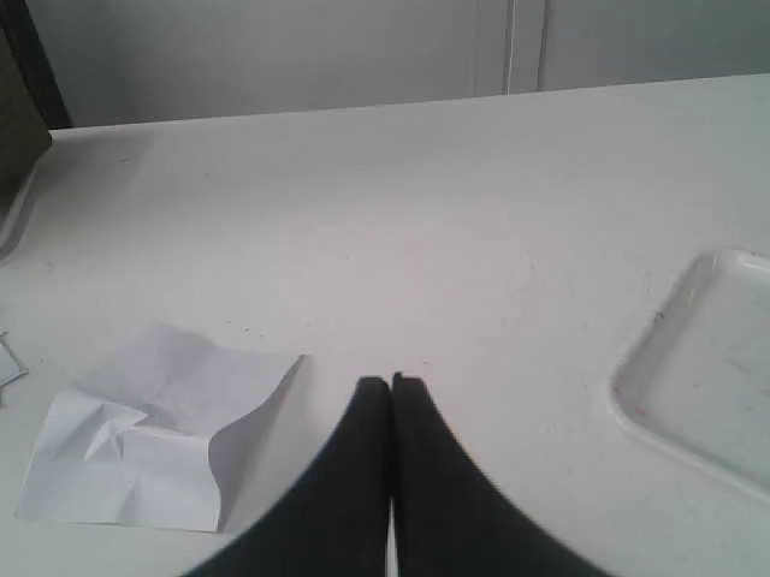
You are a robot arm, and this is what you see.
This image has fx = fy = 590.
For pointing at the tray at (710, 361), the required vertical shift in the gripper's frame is down.
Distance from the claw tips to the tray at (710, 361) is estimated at 0.293m.
